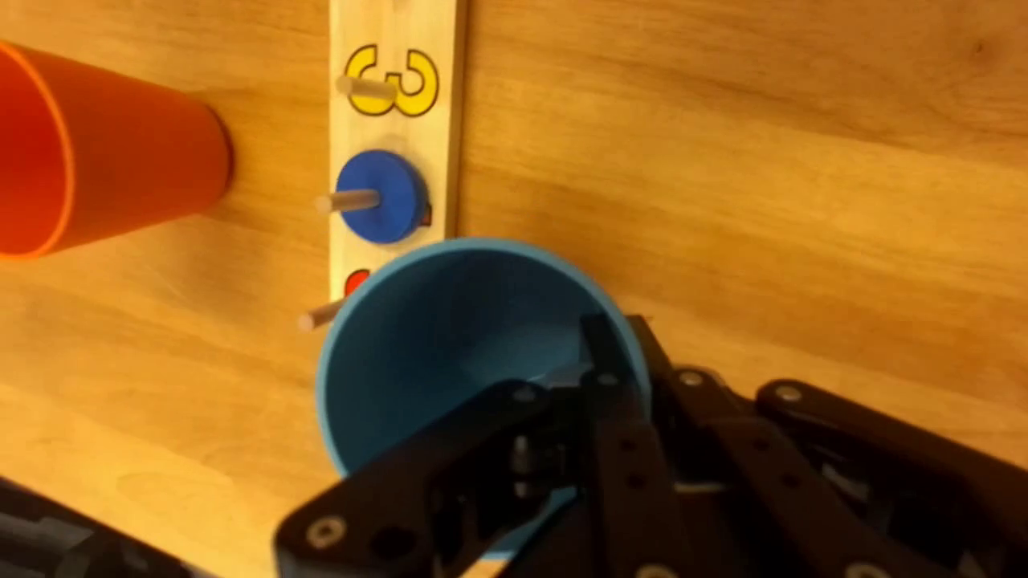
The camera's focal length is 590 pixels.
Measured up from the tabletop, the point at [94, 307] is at 0.0 cm.
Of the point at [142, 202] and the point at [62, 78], the point at [142, 202] is lower.
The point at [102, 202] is 6.7 cm above the tabletop.
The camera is 22.7 cm above the tabletop.
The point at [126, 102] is 4.9 cm above the tabletop.
